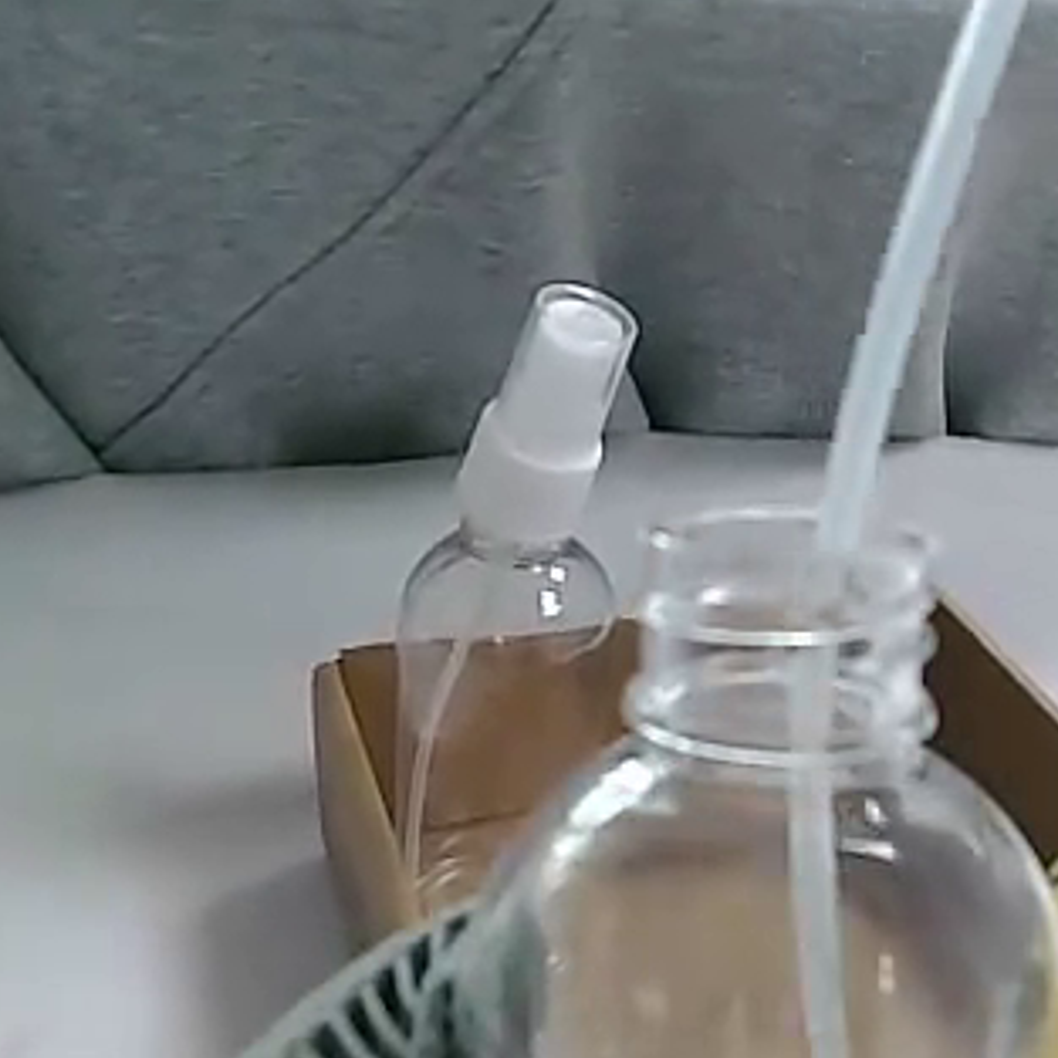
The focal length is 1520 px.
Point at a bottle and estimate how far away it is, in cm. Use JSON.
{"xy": [505, 620], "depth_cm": 29.9}
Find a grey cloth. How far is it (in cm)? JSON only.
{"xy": [52, 163], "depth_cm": 38.3}
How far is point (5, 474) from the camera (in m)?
0.453
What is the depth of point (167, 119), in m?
0.381
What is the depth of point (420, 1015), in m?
0.102
